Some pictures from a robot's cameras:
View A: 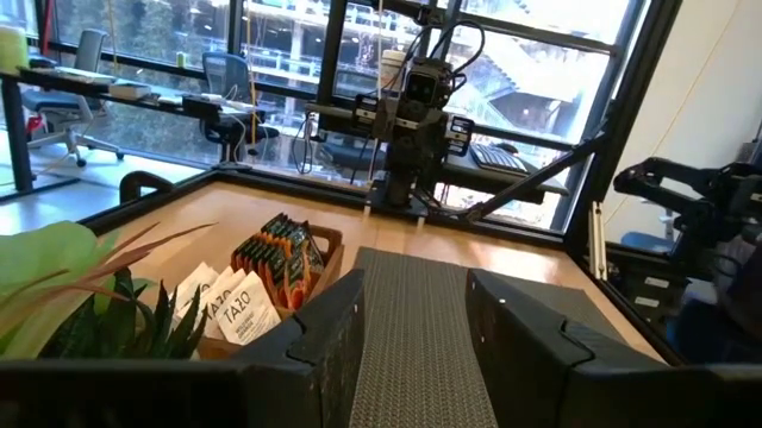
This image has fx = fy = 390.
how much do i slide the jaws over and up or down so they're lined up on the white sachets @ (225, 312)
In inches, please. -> Just 4.8 inches to the left and 3.9 inches down.
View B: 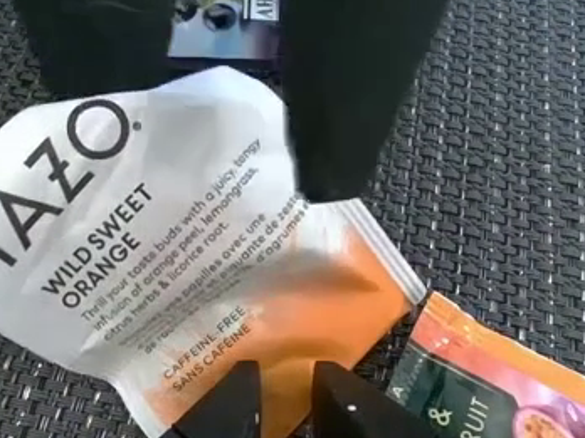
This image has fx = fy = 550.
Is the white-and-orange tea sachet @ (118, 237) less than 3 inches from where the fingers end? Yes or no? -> yes
